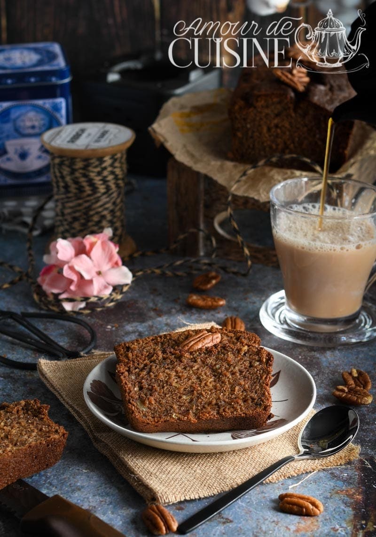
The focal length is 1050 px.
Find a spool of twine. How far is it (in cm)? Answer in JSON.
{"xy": [90, 180], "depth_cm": 101.0}
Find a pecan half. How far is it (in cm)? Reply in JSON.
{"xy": [300, 504], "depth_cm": 69.3}
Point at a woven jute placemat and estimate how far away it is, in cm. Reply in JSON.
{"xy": [175, 464], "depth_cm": 72.4}
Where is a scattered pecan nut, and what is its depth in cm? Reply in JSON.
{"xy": [353, 395], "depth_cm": 80.2}
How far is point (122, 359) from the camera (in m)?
0.777
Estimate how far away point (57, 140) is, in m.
1.020
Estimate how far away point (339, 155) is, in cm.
101.2
